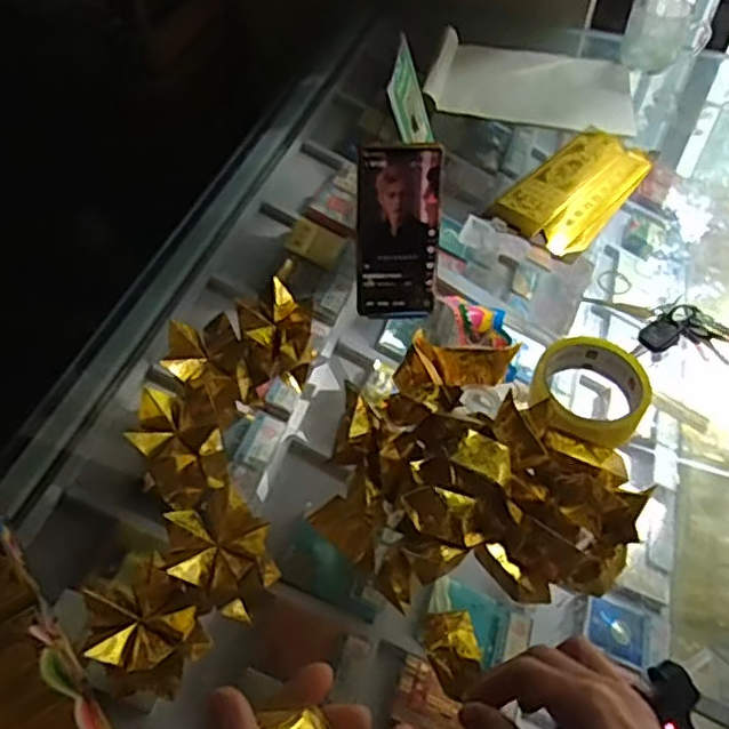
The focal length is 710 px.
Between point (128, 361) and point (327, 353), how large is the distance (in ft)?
0.640

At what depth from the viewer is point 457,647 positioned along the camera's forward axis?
1.345 feet

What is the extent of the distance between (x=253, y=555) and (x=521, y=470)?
21.8 cm

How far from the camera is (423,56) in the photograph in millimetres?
1049

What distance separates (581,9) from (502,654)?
0.922 metres

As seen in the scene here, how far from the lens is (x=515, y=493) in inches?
20.96

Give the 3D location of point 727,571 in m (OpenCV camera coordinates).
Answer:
(0.375, 0.215, 0.731)

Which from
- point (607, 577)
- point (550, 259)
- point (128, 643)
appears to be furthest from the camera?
point (550, 259)

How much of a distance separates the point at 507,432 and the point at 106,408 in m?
0.354

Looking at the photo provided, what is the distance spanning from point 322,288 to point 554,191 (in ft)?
0.933

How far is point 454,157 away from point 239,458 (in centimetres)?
55.1

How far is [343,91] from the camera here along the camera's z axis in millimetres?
989

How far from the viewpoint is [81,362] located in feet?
2.098

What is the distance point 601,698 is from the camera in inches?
13.04

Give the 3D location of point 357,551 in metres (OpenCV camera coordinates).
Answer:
(-0.005, 0.137, 0.520)

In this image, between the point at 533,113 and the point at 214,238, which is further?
the point at 533,113

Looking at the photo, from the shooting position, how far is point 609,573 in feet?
1.646

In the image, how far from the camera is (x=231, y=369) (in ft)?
1.845

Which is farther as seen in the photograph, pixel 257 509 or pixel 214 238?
pixel 214 238

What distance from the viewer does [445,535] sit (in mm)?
495

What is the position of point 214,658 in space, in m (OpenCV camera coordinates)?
(-0.108, 0.212, 0.510)

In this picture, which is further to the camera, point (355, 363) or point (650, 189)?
point (650, 189)

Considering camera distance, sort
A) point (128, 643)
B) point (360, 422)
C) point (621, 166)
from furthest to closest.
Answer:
point (621, 166), point (360, 422), point (128, 643)
